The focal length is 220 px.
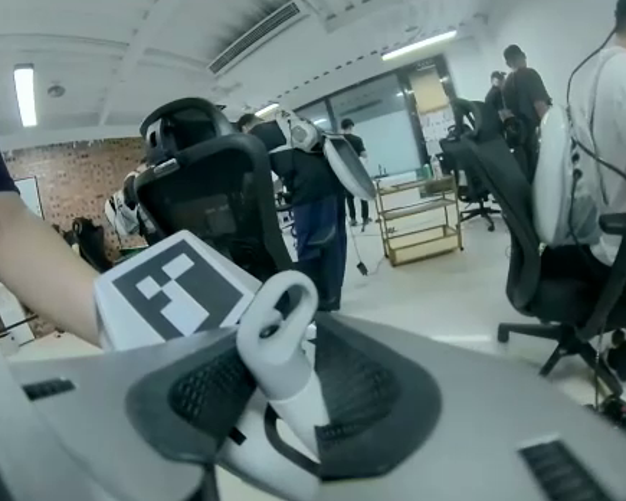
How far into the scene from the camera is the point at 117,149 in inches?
96.89

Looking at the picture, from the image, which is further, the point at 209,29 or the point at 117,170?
the point at 117,170

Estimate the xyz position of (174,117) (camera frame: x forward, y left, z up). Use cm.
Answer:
(44.4, 37.4, 35.1)

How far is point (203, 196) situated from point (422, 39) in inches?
149.25

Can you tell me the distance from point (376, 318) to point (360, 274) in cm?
64.3

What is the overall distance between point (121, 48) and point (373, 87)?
4370mm

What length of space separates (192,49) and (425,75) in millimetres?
4091

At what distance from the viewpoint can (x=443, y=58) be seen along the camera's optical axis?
2788 mm

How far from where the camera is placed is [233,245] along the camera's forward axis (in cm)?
67.3

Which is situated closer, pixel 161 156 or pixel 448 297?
pixel 161 156

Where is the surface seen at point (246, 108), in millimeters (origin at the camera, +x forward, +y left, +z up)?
(3724, 1338, 2905)

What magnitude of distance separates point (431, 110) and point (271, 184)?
4.514 metres

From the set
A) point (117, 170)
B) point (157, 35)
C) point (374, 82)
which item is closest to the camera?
point (157, 35)

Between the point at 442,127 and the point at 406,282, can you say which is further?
the point at 442,127

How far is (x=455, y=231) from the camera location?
6.117 ft

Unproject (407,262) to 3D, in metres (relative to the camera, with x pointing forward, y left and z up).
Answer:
(1.916, -0.846, -0.127)

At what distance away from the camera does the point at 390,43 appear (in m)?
2.729

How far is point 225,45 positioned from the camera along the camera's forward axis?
73.85 inches

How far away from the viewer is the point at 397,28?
2263 millimetres

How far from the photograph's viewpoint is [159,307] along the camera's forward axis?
0.288 feet

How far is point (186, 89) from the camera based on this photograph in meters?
2.496

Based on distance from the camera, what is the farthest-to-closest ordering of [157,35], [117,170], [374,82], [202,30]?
[374,82] → [117,170] → [202,30] → [157,35]

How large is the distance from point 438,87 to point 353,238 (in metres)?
3.449
